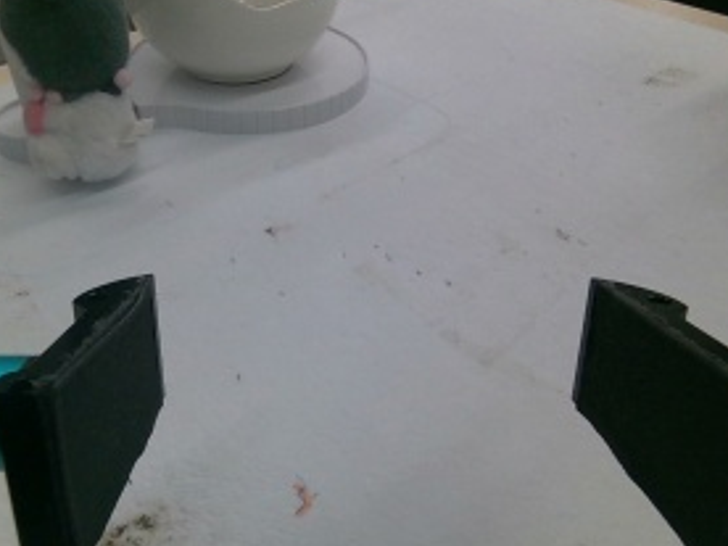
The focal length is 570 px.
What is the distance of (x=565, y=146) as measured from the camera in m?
0.364

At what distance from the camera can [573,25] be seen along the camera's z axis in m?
0.528

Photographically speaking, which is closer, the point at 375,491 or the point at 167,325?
the point at 375,491

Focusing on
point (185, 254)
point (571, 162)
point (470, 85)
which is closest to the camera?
point (185, 254)

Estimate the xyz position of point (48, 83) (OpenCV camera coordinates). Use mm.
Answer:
(-150, -90, 260)

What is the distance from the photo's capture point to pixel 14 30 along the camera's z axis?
0.245 metres

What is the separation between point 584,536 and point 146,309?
15.8 cm

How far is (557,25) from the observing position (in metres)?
0.526

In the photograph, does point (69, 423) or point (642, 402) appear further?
point (642, 402)

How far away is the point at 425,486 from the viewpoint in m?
0.189

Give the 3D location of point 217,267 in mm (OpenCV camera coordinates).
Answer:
(-67, -2, 257)

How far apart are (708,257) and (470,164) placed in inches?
5.03

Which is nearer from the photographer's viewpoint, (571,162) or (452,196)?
(452,196)

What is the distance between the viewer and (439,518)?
182 mm

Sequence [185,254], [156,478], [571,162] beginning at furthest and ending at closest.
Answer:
1. [571,162]
2. [185,254]
3. [156,478]

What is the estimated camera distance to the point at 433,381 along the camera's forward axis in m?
0.221

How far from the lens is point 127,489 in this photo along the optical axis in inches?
6.97

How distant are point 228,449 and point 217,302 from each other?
7.1cm

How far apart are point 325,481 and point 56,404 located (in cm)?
13.6

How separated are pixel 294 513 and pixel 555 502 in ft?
0.278

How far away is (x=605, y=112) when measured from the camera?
403 mm

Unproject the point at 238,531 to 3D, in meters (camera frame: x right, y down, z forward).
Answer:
(-0.039, 0.079, 0.171)

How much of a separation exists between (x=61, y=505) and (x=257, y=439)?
13.3cm
